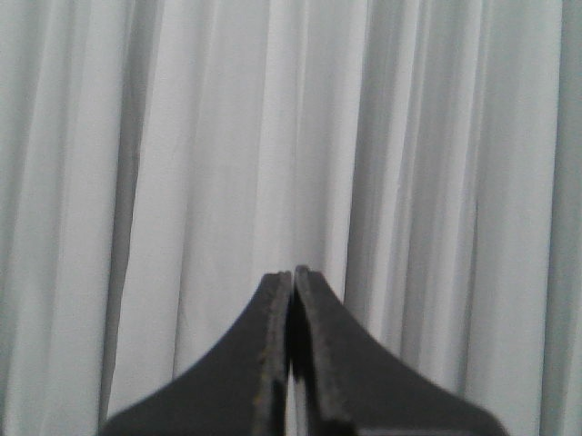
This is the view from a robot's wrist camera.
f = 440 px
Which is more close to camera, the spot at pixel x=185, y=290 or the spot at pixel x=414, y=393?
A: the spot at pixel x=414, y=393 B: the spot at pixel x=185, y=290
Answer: A
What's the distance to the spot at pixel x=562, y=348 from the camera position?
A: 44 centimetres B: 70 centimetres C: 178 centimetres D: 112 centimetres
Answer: B
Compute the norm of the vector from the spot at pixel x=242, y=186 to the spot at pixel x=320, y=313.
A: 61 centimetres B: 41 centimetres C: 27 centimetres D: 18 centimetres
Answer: A
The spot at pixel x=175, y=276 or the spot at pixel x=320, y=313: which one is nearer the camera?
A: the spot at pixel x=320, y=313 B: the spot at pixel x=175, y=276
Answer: A
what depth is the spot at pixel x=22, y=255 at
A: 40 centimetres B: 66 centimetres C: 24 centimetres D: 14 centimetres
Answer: B
